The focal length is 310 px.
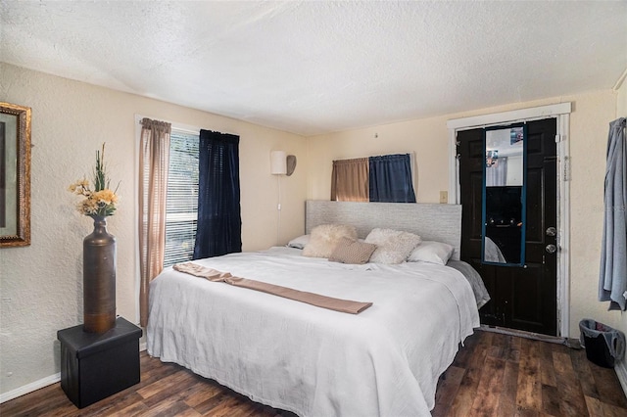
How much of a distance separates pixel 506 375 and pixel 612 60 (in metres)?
2.44

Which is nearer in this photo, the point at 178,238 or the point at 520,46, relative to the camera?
the point at 520,46

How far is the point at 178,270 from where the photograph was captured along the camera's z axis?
109 inches

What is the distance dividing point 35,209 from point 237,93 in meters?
1.82

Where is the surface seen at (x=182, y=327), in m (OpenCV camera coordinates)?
(-1.04, 0.94, 2.48)

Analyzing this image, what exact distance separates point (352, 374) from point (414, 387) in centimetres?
35

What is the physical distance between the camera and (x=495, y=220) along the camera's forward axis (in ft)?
10.9

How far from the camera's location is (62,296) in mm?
2465

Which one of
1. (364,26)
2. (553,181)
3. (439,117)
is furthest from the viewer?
(439,117)

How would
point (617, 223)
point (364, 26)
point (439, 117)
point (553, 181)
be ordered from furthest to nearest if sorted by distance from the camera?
1. point (439, 117)
2. point (553, 181)
3. point (617, 223)
4. point (364, 26)

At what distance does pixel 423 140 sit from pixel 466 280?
175cm

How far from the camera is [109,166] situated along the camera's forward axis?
2.73 m

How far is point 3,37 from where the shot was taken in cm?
187

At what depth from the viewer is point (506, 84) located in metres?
2.67

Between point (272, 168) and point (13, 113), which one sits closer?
point (13, 113)

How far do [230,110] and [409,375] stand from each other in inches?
117

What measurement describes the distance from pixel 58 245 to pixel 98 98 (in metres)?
1.26

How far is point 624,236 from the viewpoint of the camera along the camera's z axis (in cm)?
219

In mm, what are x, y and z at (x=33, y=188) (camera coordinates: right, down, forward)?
(-2079, -149, 2322)

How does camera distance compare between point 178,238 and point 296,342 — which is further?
point 178,238

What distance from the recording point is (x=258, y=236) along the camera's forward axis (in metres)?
4.06

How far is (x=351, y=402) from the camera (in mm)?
1560

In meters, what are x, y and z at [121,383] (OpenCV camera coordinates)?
(-1.39, 1.27, 2.27)
